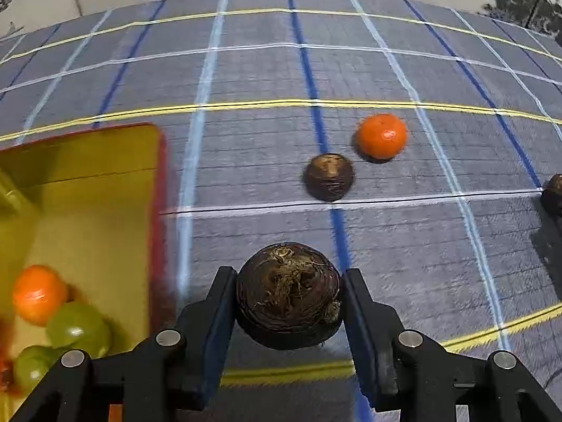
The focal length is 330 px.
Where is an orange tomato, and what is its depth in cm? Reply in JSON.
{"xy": [382, 135], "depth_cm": 23.1}
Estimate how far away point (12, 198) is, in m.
0.209
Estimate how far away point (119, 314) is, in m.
0.171
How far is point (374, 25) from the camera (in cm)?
40.1
